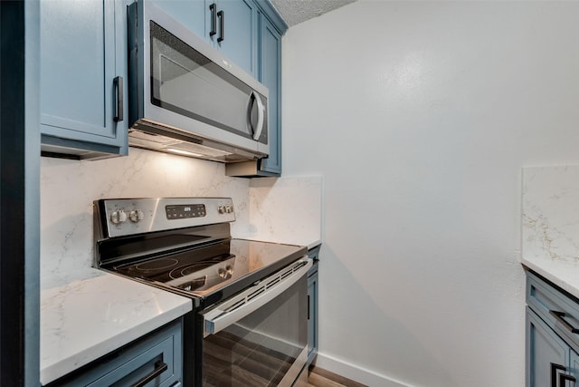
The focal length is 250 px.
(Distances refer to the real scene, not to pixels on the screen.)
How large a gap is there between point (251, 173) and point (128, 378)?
115 cm

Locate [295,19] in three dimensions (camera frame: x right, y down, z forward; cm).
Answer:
(4, -116, 166)

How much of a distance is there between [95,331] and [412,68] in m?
1.70

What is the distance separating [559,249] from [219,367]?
1.45 meters

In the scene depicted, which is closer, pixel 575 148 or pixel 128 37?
pixel 128 37

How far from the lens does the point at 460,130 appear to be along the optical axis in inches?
50.2

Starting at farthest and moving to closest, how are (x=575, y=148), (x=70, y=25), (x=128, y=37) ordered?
(x=575, y=148) > (x=128, y=37) > (x=70, y=25)

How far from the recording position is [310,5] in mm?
1537

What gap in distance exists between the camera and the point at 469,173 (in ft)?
4.12

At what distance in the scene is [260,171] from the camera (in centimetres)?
157

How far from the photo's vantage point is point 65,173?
0.92 metres

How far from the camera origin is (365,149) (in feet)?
4.93

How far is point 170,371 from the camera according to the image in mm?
651

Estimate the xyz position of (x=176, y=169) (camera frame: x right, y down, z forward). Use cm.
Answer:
(-61, -13, 134)

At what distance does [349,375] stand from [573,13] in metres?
2.13

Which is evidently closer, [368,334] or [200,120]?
[200,120]

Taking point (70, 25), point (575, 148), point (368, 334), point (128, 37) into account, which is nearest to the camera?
point (70, 25)

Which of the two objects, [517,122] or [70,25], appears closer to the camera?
[70,25]

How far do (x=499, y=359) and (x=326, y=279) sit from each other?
2.99 ft

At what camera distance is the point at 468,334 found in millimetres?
1260

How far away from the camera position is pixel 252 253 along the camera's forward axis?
1237mm

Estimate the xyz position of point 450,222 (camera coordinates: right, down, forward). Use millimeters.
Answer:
(837, 151, 1296)

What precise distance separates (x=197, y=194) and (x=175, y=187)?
0.16 metres
